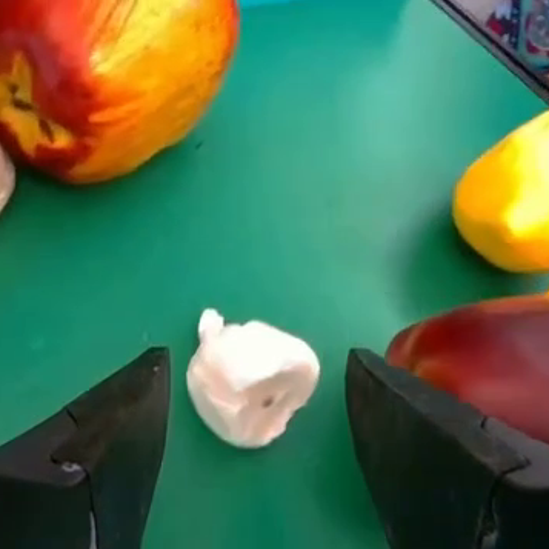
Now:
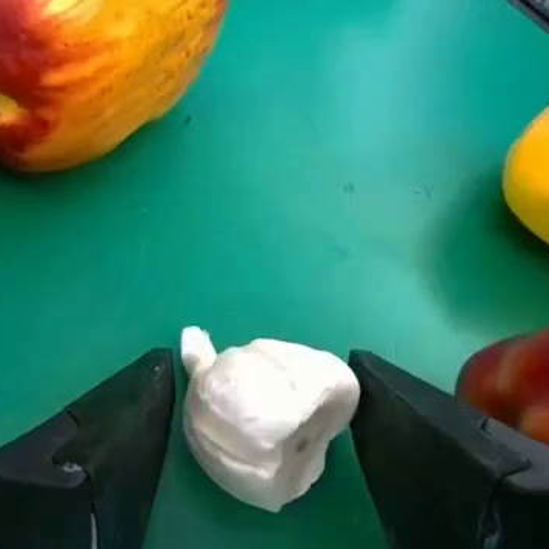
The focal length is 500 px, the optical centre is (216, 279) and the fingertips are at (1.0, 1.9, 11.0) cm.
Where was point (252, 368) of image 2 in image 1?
[243, 341]
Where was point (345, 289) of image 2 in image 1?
[324, 287]
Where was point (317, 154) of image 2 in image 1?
[307, 174]
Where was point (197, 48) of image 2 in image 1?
[204, 94]
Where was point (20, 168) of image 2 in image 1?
[68, 180]
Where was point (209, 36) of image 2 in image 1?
[214, 85]
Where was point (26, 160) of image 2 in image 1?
[72, 175]
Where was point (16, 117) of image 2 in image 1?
[67, 143]
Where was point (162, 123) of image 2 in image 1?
[177, 148]
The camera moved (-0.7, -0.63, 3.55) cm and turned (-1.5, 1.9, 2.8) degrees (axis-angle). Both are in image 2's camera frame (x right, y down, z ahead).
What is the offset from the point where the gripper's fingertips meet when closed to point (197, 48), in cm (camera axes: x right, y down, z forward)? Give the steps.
In image 1: (204, 94)
Lens distortion: small
Corrected for the turn = (204, 94) rotated by (1.5, -1.9, -2.8) degrees = (178, 80)
Shift in y = 80 − 48 = 32 px
Pixels from centre = 80 − 279 = -199 px
Depth = (focal length × move down − pixels from centre × move ahead) / shift = (500 × (-0.63) − (-199) × 3.55) / 32 = (-315 − (-706.45)) / 32 = 391.45 / 32 = 12.2 cm
Right of the camera = (x − centre x) × depth / focal length = (197 − 216) × 12.2 / 500 = -0.5 cm
Down from the camera = (y − centre y) × depth / focal length = (48 − 279) × 12.2 / 500 = -5.6 cm
From the fingertips = (right, down, depth) − fingertips = (-0.5, -5.6, 12.2) − (1.0, 1.9, 11.0) = (-1.5, -7.5, 1.2) cm
Would closing now pinch that exact spot? no
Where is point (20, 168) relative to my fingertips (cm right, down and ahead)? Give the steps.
In image 1: (68, 180)
Lens distortion: small
Corrected for the turn = (68, 180) rotated by (1.5, -1.9, -2.8) degrees = (44, 173)
Shift in x = 44 − 20 = 24 px
Pixels from centre = 44 − 216 = -172 px
Depth = (focal length × move right − pixels from centre × move ahead) / shift = (500 × (-0.7) − (-172) × 3.55) / 24 = (-350 − (-610.6)) / 24 = 260.6 / 24 = 10.9 cm
Right of the camera = (x − centre x) × depth / focal length = (20 − 216) × 10.9 / 500 = -4.3 cm
Down from the camera = (y − centre y) × depth / focal length = (168 − 279) × 10.9 / 500 = -2.4 cm
From the fingertips = (right, down, depth) − fingertips = (-4.3, -2.4, 10.9) − (1.0, 1.9, 11.0) = (-5.3, -4.3, -0.1) cm
Would closing now pinch that exact spot? no
